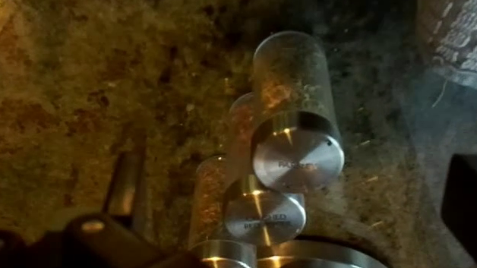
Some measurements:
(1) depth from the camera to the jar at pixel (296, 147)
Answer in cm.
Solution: 26.1 cm
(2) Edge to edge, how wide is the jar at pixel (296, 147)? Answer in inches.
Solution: 1.5 in
